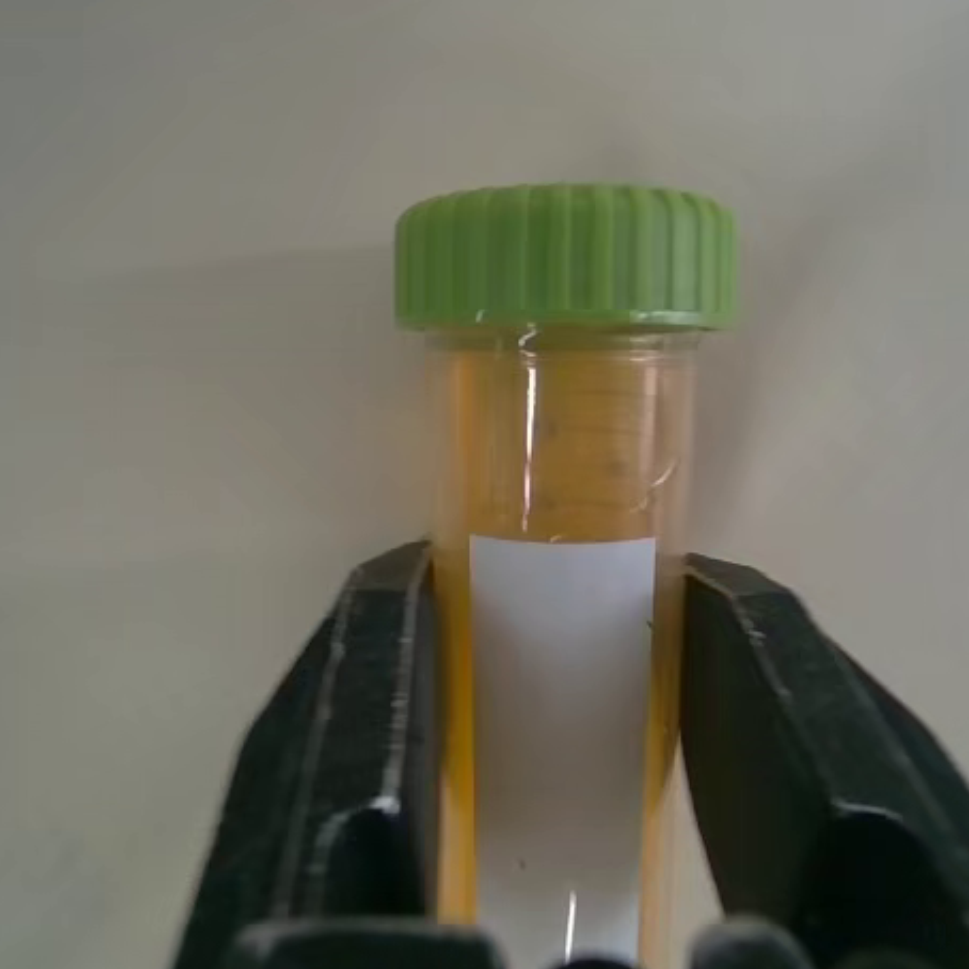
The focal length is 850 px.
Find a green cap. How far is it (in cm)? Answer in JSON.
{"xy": [528, 255], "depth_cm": 7.5}
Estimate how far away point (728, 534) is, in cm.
11.5
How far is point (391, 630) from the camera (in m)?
0.077
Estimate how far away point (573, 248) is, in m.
0.075
